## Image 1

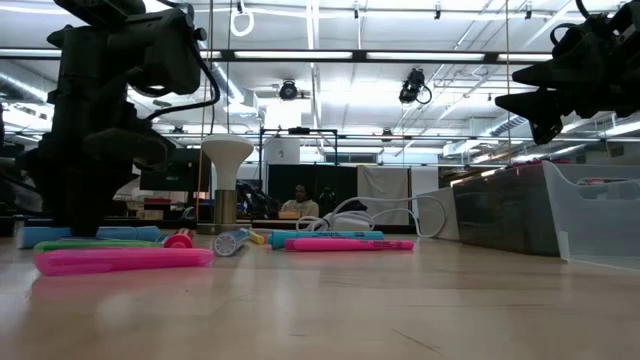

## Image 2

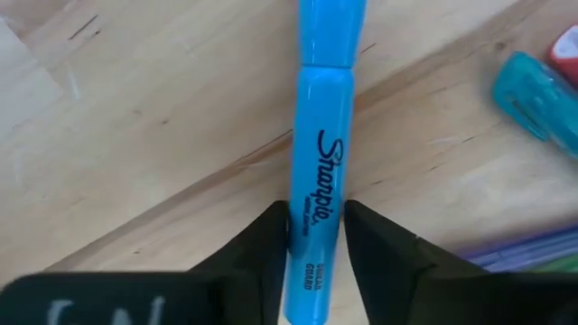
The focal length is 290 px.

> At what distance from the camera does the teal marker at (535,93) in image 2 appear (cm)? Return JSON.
{"value_cm": 8.7}
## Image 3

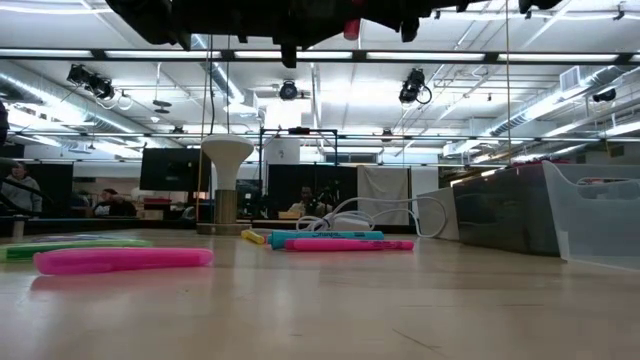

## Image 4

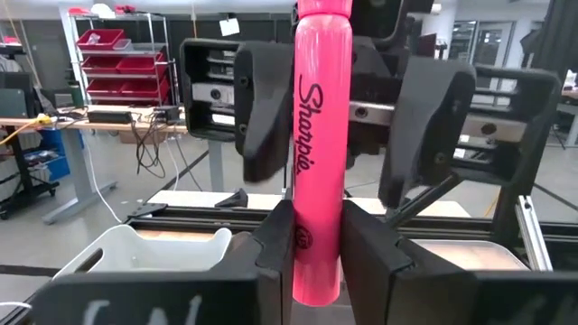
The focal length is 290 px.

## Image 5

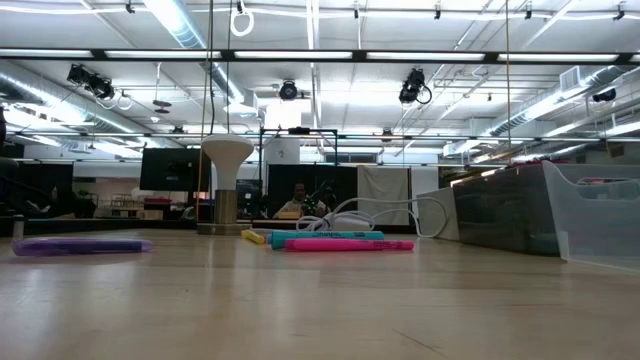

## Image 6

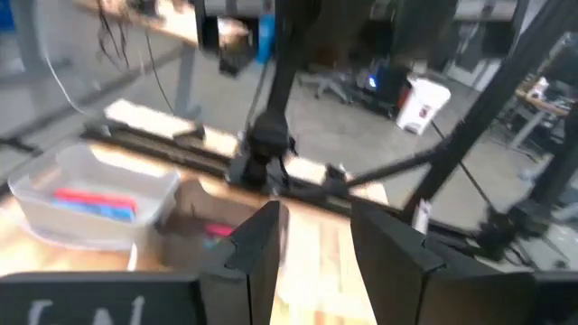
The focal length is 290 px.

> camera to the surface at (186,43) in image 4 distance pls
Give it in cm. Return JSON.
{"value_cm": 15.5}
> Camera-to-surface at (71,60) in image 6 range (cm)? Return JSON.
{"value_cm": 263.5}
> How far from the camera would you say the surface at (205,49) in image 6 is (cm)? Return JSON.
{"value_cm": 17.6}
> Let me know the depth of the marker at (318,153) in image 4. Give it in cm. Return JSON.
{"value_cm": 8.9}
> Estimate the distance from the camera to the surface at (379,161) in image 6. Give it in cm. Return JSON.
{"value_cm": 292.1}
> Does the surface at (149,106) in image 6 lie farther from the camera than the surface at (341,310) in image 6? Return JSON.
{"value": true}
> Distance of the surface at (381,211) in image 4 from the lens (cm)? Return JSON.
{"value_cm": 65.3}
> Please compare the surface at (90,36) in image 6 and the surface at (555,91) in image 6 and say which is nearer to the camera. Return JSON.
{"value": "surface at (90,36) in image 6"}
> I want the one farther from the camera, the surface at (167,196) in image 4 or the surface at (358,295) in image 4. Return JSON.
{"value": "surface at (167,196) in image 4"}
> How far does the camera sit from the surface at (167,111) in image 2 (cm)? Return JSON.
{"value_cm": 9.2}
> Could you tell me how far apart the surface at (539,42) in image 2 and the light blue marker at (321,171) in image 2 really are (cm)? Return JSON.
{"value_cm": 7.9}
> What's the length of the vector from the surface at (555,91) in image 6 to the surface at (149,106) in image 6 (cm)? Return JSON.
{"value_cm": 546.6}
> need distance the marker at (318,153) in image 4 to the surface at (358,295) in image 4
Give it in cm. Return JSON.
{"value_cm": 4.2}
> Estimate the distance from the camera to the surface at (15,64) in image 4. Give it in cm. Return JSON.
{"value_cm": 210.9}
